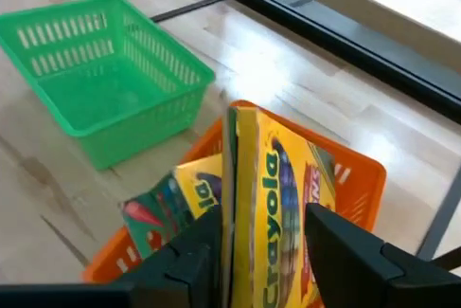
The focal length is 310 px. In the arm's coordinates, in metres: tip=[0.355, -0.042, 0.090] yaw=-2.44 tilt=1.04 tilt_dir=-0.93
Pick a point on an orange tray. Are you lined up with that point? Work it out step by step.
Orange tray: at (357, 175)
Spot straight below the gripper: (272, 222)
Gap right in the picture ≈ 0.069 m
Gap up in the picture ≈ 0.070 m
Picture right, in the arm's axes = (cos(yaw), sin(yaw)) = (cos(-2.44), sin(-2.44)) = (-0.764, -0.645)
Picture up, in the arm's axes = (-sin(yaw), cos(yaw)) = (0.645, -0.764)
Move = gap right × picture right + gap up × picture up = 0.069 × (-0.764, -0.645) + 0.070 × (0.645, -0.764) = (-0.008, -0.098) m
Target = tip + move = (0.355, -0.042) + (-0.008, -0.098) = (0.347, -0.140) m
Length of the move = √((-0.008)² + (-0.098)²) = 0.098 m
Lined up (within 0.02 m)? 0.098 ≥ 0.02, so no
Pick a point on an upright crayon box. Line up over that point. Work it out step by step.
Upright crayon box: at (272, 218)
Spot straight below the gripper: (272, 222)
Gap right in the picture ≈ -0.003 m
Gap up in the picture ≈ -0.007 m
Picture right, in the arm's axes = (cos(yaw), sin(yaw)) = (cos(-2.44), sin(-2.44)) = (-0.764, -0.645)
Picture up, in the arm's axes = (-sin(yaw), cos(yaw)) = (0.645, -0.764)
Move = gap right × picture right + gap up × picture up = -0.003 × (-0.764, -0.645) + (-0.007) × (0.645, -0.764) = (-0.002, 0.007) m
Target = tip + move = (0.355, -0.042) + (-0.002, 0.007) = (0.353, -0.035) m
Length of the move = √((-0.002)² + 0.007²) = 0.007 m
Lined up already (within 0.02 m)? 0.007 < 0.02, so yes
